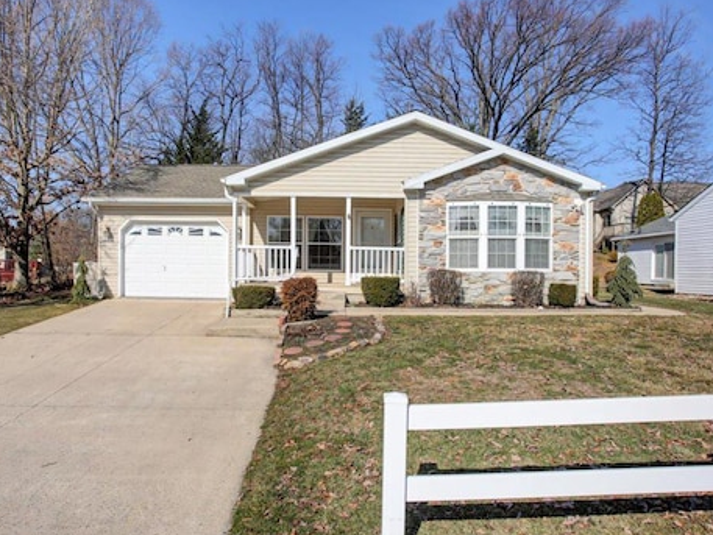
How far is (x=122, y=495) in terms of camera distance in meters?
3.66

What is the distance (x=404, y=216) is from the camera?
39.9 feet

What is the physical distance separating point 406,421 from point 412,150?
11074 millimetres

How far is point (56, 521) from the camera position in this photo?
10.9 ft

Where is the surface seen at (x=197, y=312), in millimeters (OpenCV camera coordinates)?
(-3880, 1090, 11385)

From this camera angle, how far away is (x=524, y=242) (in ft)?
38.0

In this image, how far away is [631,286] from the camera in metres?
11.9

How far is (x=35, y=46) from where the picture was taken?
16.0 m

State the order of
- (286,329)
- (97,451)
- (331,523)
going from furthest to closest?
(286,329)
(97,451)
(331,523)

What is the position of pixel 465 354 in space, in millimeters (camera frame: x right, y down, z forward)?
(1510, 1205, 6648)

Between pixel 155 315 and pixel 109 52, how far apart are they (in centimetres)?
1852

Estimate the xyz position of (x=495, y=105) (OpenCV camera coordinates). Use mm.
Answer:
(8443, -9923, 28641)

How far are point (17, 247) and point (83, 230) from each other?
7.54 m

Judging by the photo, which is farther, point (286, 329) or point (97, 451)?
point (286, 329)

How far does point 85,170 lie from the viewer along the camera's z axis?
17.6 meters

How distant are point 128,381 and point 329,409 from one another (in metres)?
3.16

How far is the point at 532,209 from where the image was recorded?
11582 mm

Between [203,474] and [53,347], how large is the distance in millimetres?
5834

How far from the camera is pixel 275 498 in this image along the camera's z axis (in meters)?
3.58

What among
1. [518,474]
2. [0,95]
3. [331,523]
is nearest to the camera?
[518,474]

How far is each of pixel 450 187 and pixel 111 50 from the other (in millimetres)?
20552

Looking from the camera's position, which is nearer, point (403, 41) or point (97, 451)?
point (97, 451)

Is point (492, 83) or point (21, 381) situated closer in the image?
point (21, 381)
